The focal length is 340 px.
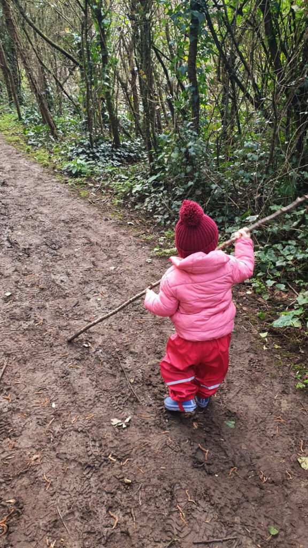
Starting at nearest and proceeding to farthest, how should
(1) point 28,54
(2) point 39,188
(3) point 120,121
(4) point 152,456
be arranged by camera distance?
(4) point 152,456
(2) point 39,188
(3) point 120,121
(1) point 28,54

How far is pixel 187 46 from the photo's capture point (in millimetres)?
5348

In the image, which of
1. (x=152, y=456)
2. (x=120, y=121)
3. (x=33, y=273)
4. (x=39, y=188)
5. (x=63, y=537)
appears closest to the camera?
(x=63, y=537)

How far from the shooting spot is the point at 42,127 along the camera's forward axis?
10.2 m

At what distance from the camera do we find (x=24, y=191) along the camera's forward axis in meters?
6.67

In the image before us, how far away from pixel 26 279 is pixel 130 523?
9.76ft

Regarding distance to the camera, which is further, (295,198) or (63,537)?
(295,198)

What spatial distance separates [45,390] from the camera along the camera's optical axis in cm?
281

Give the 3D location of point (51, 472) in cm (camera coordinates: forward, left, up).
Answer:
(224, 68, -132)

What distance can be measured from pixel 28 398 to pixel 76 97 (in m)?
12.1

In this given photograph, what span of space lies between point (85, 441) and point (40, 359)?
3.16ft

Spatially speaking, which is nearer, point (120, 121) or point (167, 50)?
point (167, 50)

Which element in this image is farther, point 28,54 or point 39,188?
point 28,54

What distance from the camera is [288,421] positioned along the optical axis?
8.49 feet

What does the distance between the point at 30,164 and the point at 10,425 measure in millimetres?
7075

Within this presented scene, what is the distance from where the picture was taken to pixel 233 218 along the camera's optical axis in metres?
4.89

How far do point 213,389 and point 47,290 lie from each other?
2.38 metres

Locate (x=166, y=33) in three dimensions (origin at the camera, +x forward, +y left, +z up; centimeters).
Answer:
(622, -23, 442)

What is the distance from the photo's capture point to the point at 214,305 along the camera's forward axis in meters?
2.24

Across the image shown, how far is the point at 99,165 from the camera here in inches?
307

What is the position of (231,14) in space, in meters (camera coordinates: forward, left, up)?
(4.93, -1.14, 3.79)

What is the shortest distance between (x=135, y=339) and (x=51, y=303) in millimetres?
1118

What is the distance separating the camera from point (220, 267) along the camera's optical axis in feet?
7.06
